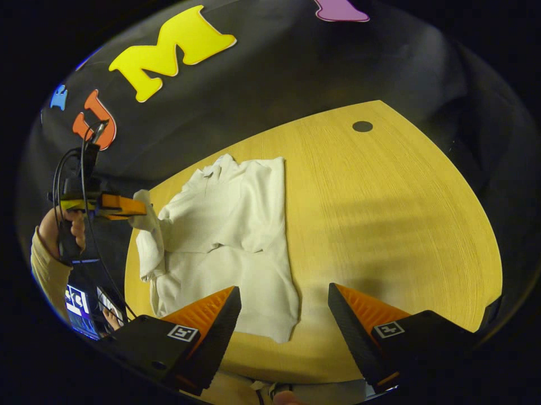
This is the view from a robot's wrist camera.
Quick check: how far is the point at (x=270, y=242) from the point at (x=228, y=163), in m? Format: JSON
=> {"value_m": 0.331}
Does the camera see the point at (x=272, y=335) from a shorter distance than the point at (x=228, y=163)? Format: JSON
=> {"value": true}
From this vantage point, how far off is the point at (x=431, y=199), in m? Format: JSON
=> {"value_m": 0.234}
